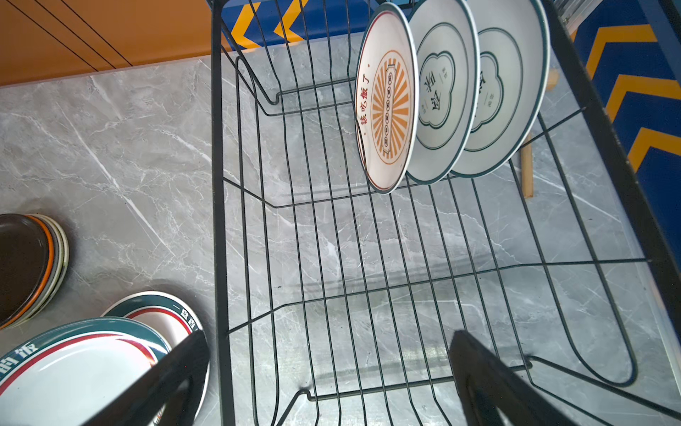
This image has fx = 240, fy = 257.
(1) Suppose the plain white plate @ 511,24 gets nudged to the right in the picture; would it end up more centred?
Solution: no
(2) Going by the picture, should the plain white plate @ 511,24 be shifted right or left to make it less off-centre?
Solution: left
